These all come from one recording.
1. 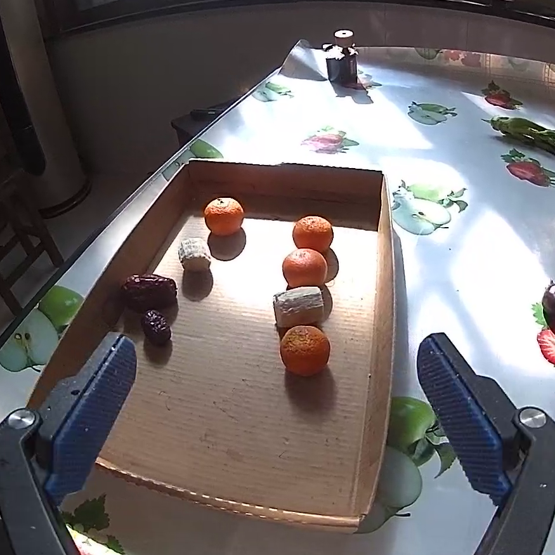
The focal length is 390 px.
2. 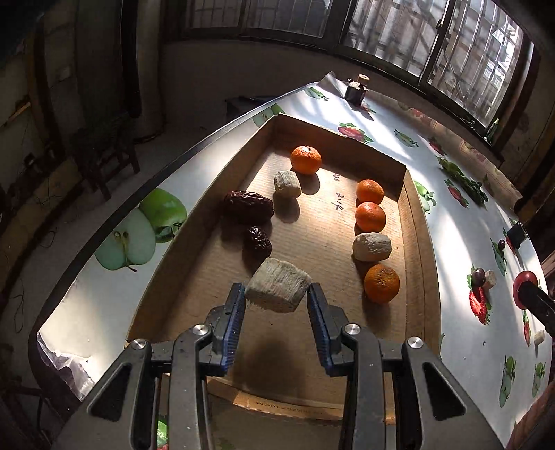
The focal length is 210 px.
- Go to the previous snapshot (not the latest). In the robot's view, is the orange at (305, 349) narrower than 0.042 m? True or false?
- True
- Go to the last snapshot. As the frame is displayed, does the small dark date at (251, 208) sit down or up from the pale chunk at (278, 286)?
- Up
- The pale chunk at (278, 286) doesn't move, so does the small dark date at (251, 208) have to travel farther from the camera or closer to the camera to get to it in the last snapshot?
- Closer
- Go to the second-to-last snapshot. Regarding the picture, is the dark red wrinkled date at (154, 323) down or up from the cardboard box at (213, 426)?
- Up
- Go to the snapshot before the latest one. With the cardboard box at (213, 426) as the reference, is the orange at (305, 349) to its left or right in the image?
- Right
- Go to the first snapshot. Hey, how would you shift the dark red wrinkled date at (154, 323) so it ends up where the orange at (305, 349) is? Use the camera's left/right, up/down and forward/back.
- Right by 0.103 m; down by 0.006 m; back by 0.033 m
